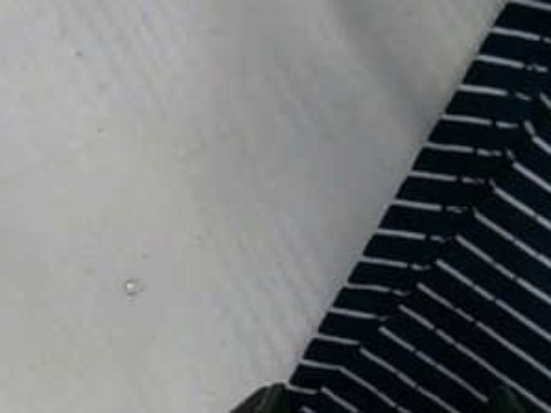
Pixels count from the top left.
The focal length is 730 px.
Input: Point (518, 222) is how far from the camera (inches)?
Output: 5.7 in
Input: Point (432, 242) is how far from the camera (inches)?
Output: 6.0 in
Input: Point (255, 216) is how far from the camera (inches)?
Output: 6.4 in
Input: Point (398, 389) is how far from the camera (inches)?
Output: 6.1 in
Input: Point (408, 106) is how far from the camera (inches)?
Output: 6.0 in
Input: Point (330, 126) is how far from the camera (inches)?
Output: 6.2 in
